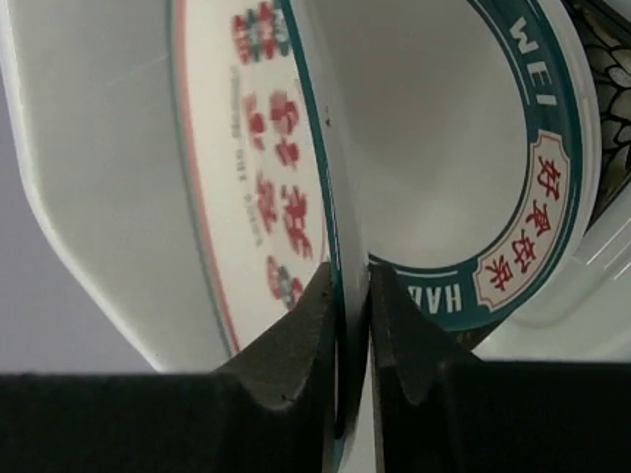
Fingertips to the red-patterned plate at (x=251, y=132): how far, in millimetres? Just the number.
83
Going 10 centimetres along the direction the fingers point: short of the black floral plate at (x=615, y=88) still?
No.
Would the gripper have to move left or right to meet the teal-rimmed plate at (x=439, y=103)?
right
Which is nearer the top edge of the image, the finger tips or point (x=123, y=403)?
The finger tips.
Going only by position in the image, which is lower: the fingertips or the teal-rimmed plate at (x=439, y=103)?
The fingertips.
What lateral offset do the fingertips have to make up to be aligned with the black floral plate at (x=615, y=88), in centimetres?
right: 9.4
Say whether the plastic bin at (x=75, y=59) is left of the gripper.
Yes.
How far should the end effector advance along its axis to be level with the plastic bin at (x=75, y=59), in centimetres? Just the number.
14.6
